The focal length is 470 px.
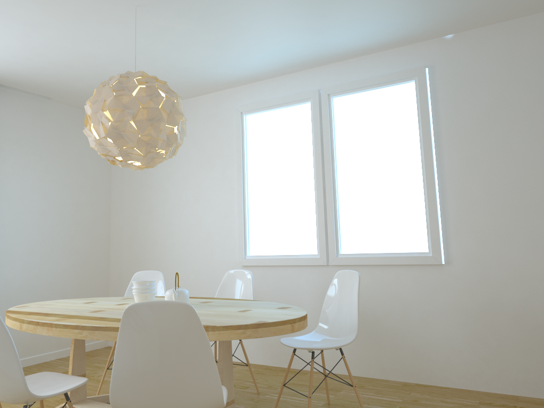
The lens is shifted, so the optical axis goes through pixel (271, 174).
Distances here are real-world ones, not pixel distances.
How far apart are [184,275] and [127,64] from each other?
86.9 inches

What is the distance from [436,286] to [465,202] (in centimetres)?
68

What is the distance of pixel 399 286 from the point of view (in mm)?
3754

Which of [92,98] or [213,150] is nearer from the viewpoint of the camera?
[92,98]

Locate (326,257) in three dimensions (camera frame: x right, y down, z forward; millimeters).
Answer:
(476, 723, 4069)

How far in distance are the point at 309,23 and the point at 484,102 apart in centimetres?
145

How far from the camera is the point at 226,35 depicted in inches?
143

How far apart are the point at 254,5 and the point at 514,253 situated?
253 cm

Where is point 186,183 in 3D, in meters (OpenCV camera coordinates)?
(-0.91, 0.09, 5.04)

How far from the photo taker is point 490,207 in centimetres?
348

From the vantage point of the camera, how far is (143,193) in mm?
5368

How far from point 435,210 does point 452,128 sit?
0.65 meters

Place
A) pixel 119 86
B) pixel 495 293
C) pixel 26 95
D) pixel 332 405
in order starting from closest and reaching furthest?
pixel 119 86
pixel 332 405
pixel 495 293
pixel 26 95

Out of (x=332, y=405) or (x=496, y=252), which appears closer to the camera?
(x=332, y=405)

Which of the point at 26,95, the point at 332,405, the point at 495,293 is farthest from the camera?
the point at 26,95

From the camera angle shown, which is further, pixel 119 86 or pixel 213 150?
pixel 213 150

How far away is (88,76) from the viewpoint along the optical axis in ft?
14.4

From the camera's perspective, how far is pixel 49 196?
16.3 ft

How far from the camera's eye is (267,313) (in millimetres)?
2495

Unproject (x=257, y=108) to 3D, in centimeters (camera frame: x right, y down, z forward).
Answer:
(-14, -64, 461)

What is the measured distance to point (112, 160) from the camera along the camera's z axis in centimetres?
295

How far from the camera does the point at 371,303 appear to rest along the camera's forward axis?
386 cm

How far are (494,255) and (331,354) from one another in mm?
1555
